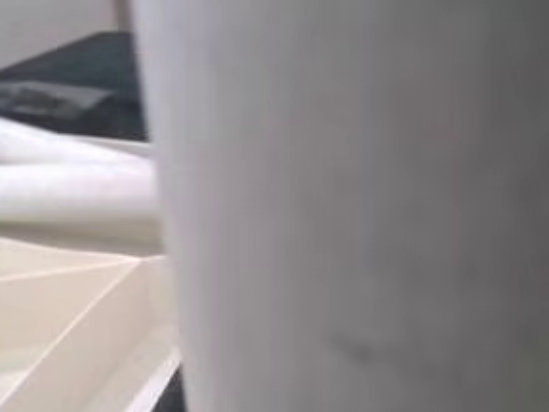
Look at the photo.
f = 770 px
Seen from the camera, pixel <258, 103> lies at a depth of 1.9 in.
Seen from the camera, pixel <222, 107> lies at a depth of 2.0 in.
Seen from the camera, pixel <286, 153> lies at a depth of 1.9 in.
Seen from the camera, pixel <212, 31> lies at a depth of 1.9 in.
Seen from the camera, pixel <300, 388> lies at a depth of 2.1 in.
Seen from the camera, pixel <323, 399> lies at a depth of 2.0 in.
